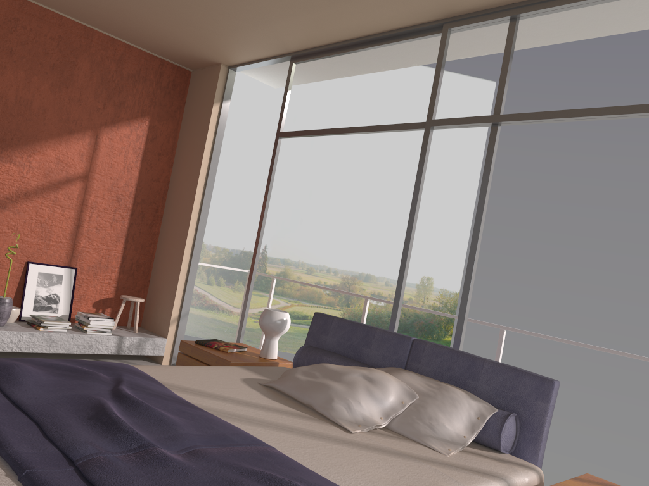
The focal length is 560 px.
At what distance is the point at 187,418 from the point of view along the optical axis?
2164mm

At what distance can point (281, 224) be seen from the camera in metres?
22.7

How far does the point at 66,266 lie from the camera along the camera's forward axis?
18.1ft

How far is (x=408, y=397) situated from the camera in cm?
273

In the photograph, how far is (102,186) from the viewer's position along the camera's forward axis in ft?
18.6

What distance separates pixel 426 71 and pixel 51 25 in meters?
20.2

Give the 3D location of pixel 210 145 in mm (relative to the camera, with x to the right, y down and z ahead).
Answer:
(-1186, -1015, 5826)

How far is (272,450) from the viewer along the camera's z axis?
6.58ft

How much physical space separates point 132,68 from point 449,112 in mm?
19513

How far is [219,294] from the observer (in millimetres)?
22442

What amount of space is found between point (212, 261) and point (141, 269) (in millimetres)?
16597

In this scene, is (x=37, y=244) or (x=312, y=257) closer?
(x=37, y=244)

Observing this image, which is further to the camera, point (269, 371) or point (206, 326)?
point (206, 326)

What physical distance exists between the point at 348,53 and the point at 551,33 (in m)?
1.61

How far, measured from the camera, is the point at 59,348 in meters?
4.96

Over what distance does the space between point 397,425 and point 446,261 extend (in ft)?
69.8

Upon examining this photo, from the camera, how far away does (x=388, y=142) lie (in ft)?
76.3

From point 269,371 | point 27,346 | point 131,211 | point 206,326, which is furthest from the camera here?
point 206,326

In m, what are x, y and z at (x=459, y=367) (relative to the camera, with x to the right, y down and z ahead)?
(0.72, 0.67, 3.00)

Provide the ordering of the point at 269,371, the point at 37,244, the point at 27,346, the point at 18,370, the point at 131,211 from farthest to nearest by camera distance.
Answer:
the point at 131,211 > the point at 37,244 > the point at 27,346 > the point at 269,371 > the point at 18,370

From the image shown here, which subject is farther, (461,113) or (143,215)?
(461,113)

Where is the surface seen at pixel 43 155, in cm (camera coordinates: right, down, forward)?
(-263, -82, 526)

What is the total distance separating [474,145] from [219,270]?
11764 millimetres
